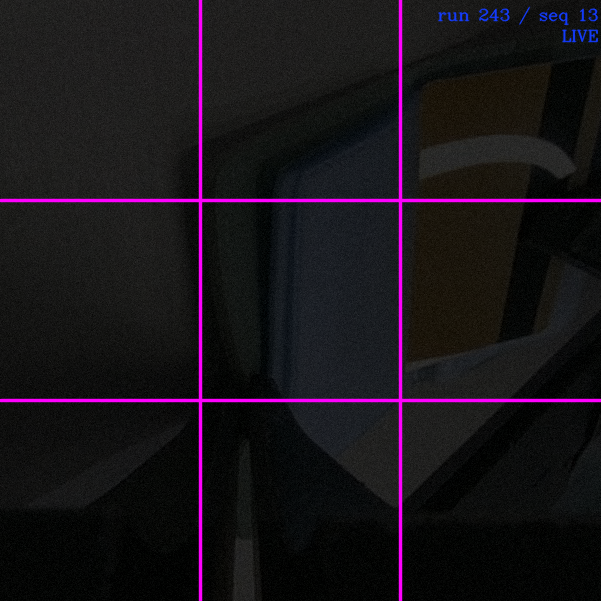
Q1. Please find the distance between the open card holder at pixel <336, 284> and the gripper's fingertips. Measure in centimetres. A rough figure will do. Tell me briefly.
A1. The open card holder at pixel <336, 284> is 3 centimeters away.

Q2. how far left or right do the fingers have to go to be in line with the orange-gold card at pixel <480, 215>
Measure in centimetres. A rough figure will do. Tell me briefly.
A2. About 6 centimeters to the right.

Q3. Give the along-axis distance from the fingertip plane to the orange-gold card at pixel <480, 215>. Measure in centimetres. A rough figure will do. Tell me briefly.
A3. Around 5 centimeters forward.

